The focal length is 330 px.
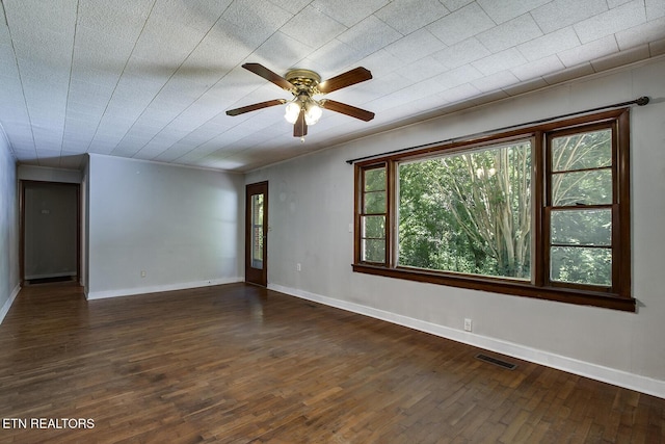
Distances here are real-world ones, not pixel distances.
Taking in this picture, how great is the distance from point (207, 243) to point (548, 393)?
613cm

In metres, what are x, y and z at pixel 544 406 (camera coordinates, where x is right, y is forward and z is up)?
(1.46, 2.24, -1.26)

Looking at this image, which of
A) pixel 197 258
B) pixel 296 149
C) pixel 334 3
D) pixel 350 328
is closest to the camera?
pixel 334 3

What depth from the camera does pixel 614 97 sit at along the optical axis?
257 cm

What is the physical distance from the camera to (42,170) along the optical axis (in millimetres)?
6488

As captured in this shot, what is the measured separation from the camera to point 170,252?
632 centimetres

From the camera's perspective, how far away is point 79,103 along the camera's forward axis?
320 cm

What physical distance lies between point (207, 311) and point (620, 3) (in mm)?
5102

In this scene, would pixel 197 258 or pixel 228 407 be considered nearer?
pixel 228 407

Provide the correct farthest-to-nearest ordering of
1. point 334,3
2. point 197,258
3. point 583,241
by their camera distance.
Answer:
1. point 197,258
2. point 583,241
3. point 334,3

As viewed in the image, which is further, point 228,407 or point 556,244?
point 556,244

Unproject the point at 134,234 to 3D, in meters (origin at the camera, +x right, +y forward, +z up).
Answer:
(-3.59, 5.90, -0.23)

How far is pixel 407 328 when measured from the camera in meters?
3.90

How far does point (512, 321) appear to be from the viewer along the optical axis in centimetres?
309

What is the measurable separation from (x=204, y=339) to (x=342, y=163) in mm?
2972

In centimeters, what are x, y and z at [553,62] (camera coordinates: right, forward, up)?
(167, 246, 120)

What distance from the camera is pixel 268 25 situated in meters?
1.96

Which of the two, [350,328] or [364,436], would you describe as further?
[350,328]

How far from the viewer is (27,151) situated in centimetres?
516

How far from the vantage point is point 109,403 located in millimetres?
2223

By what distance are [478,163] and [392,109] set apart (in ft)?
3.73

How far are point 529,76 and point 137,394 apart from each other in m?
3.91

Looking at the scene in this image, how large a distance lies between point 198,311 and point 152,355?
162cm
